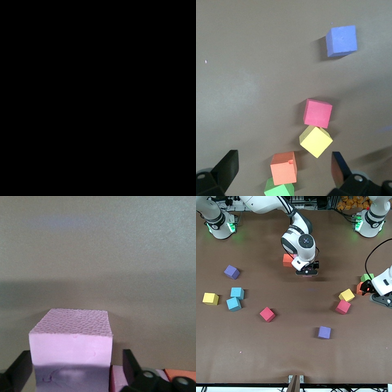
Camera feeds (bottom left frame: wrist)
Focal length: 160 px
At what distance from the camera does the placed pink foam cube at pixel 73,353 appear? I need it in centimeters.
That's 11.3 cm.

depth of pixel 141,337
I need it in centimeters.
Close to 17.5 cm.

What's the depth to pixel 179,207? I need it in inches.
Close to 5.8 in.

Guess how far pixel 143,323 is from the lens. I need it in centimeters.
About 17.1 cm.

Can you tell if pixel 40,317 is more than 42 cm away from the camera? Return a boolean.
False

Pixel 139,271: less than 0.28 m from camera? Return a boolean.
True

